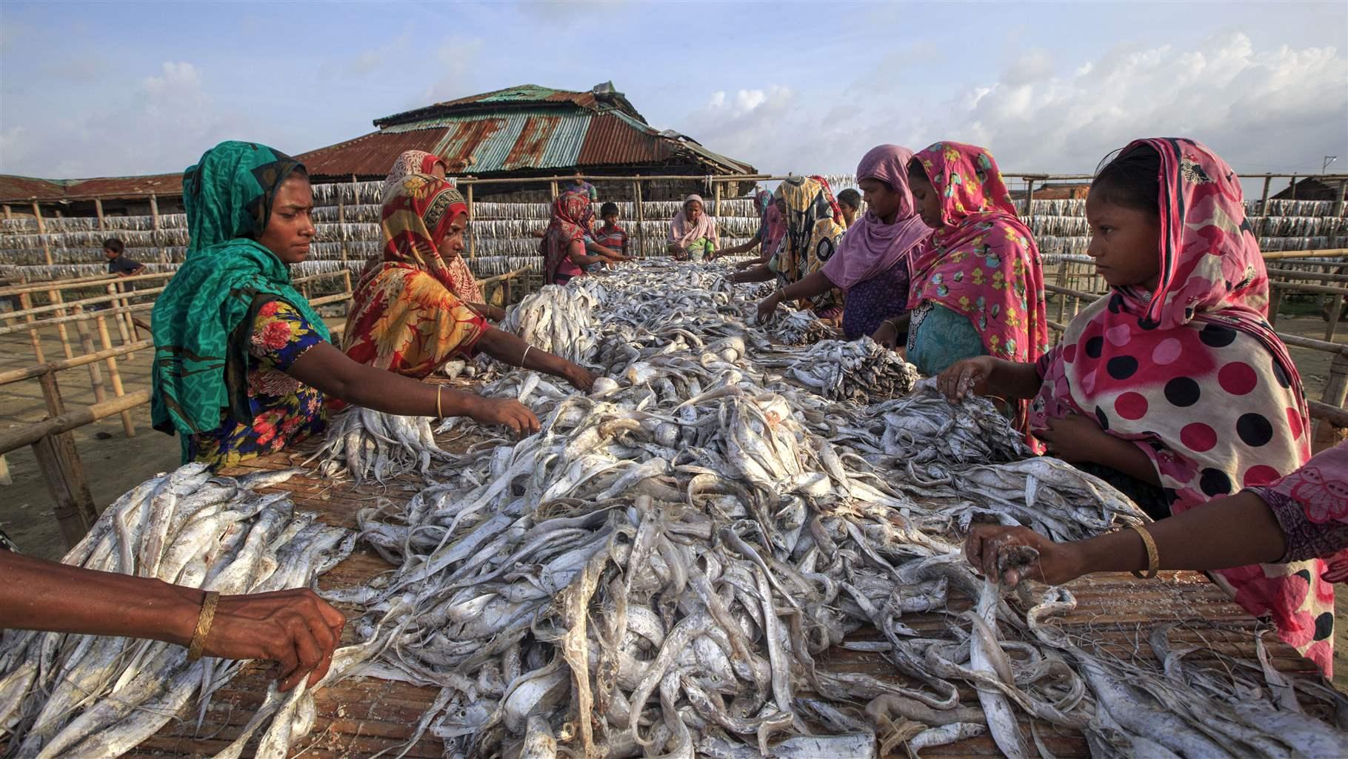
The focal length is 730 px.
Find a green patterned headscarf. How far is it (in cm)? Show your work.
Position in the image: (220, 290)
Edges: (185, 460), (249, 144)
Size in the image = sqrt((249 - 185)^2 + (460 - 144)^2) = 322 px
Physical size: about 53.1 cm
Distance = focal length * physical size / size in the image = 730 * 53.1 / 322 = 120.4 cm
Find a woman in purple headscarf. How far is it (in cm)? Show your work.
Position in the image: (869, 251)
Edges: (843, 332), (909, 150)
Size in the image = sqrt((909 - 843)^2 + (332 - 150)^2) = 194 px
Physical size: about 59.0 cm
Distance = focal length * physical size / size in the image = 730 * 59.0 / 194 = 222.0 cm
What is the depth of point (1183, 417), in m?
1.074
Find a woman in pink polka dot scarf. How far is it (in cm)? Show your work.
Position in the image: (1175, 364)
Edges: (1115, 158), (1321, 668)
Size in the image = sqrt((1321 - 1115)^2 + (668 - 158)^2) = 550 px
Physical size: about 81.0 cm
Distance = focal length * physical size / size in the image = 730 * 81.0 / 550 = 107.5 cm
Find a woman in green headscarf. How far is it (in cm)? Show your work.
Position in the image: (263, 325)
Edges: (182, 182), (322, 425)
Size in the image = sqrt((322 - 182)^2 + (425 - 182)^2) = 280 px
Physical size: about 47.8 cm
Distance = focal length * physical size / size in the image = 730 * 47.8 / 280 = 124.6 cm
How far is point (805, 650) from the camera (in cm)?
83.4
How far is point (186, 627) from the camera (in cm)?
75.9
